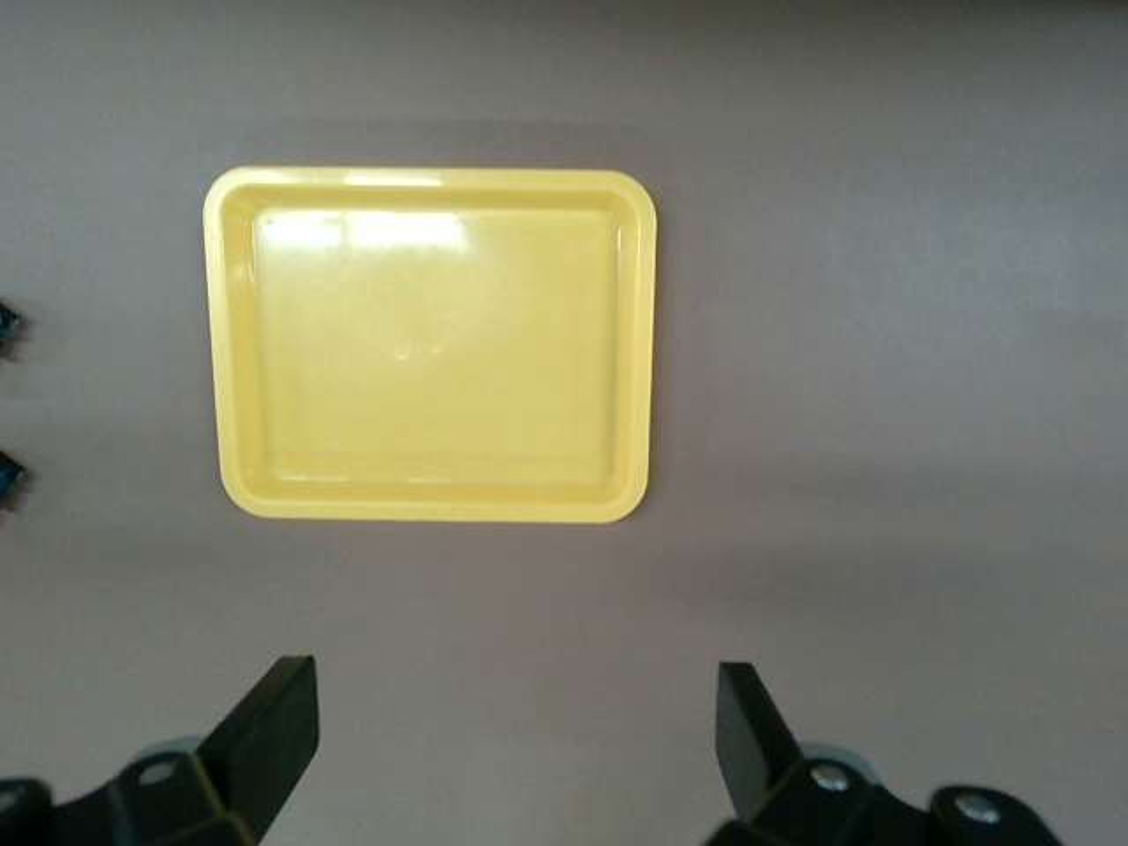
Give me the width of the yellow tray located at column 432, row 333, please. 334 millimeters
